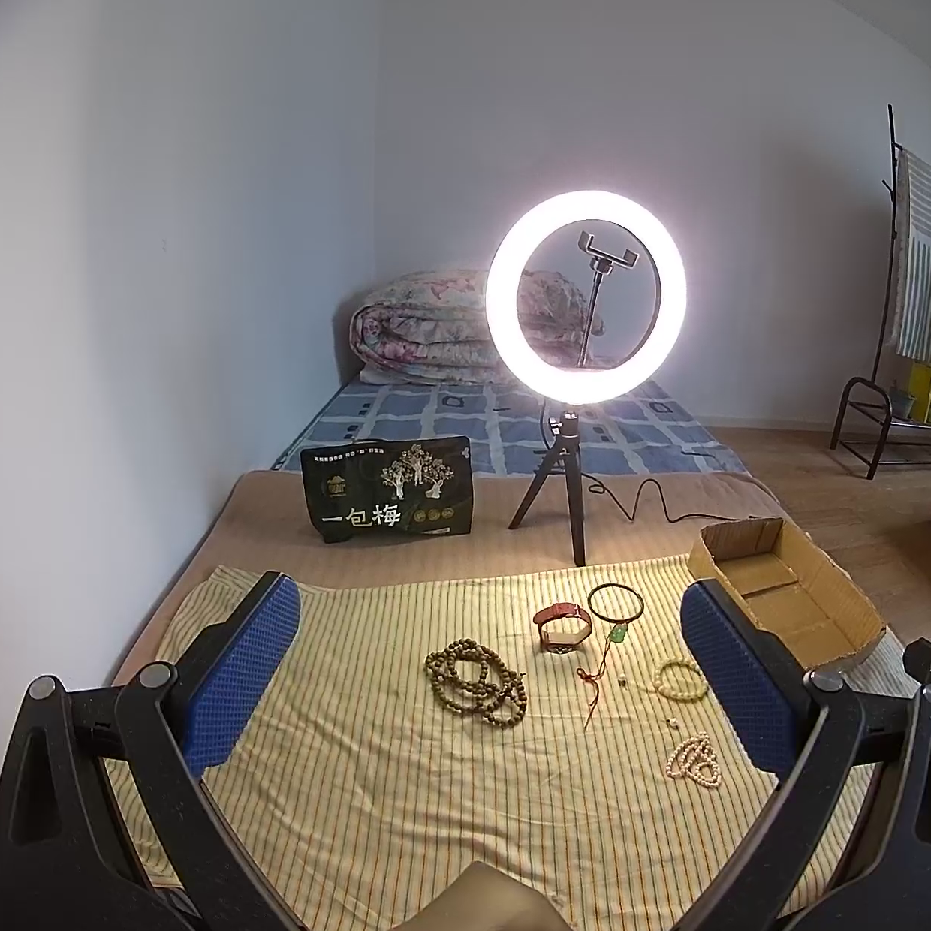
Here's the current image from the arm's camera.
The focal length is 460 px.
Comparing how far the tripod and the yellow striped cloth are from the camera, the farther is the tripod.
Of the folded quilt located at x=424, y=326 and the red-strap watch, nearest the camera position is the red-strap watch.
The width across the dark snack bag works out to one hundred twenty-two millimetres.
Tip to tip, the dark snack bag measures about two hundred thirty-six millimetres.
